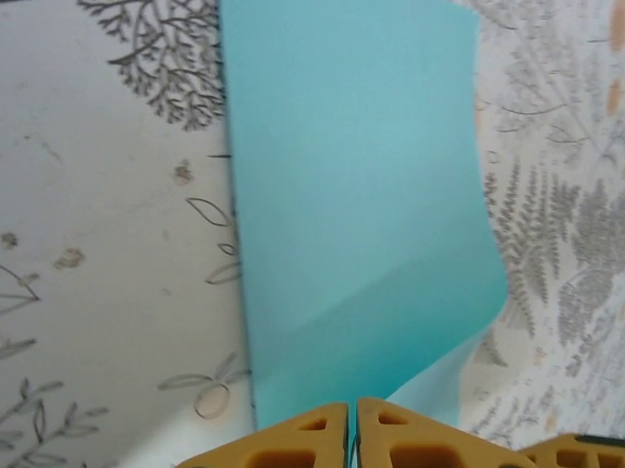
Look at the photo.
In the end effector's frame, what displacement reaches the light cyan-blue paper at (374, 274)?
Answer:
0.3 inches right, 0.5 inches up and 1.8 inches forward.
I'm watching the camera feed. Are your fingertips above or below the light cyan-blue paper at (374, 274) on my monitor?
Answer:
Below.
